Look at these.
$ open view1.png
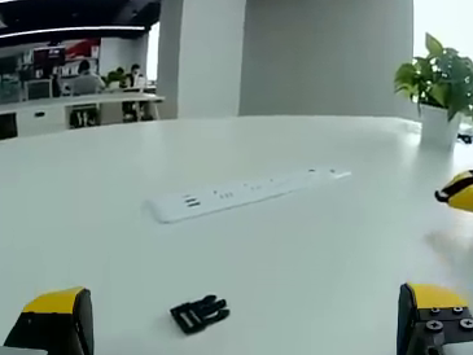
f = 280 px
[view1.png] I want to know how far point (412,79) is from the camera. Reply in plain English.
Close to 28.9 inches.
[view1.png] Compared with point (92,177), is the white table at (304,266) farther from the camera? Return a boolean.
False
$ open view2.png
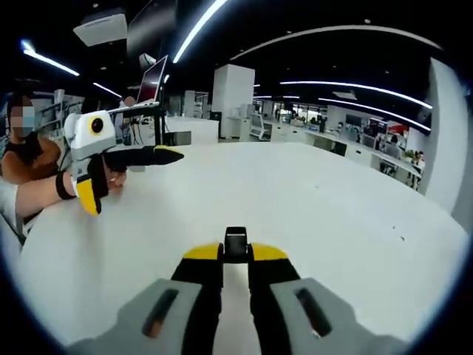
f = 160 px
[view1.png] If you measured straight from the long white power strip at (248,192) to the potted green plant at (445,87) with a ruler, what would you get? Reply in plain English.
roughly 28.0 inches
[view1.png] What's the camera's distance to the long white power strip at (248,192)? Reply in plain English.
Somewhere near 12.6 inches.
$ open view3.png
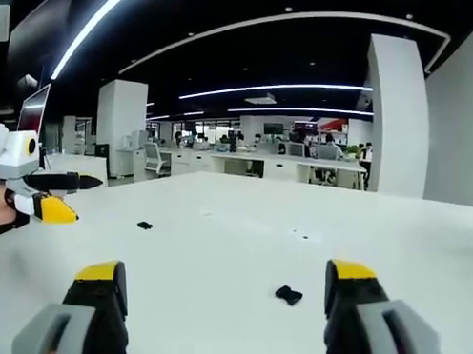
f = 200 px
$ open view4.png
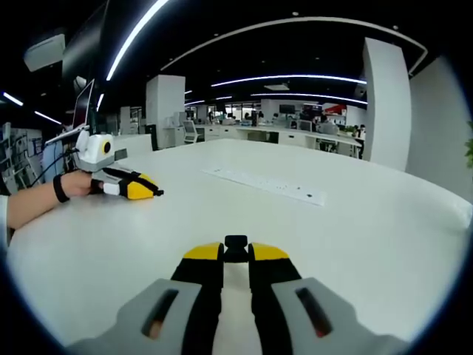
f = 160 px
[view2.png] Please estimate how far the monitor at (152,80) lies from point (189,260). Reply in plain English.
It's about 34.1 inches.
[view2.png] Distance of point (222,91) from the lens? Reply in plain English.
Point (222,91) sits about 172.2 inches away.
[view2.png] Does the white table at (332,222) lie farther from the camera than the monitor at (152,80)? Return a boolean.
False
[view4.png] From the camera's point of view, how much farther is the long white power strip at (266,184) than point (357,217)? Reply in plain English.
5.1 inches, approximately.
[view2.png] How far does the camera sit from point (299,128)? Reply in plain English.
Point (299,128) sits about 108.1 inches away.
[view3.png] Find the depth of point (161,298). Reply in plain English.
Approximately 7.5 inches.
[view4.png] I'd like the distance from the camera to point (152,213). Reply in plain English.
Maybe 8.3 inches.
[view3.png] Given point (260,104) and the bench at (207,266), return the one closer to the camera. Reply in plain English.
The bench at (207,266), by the look of it.
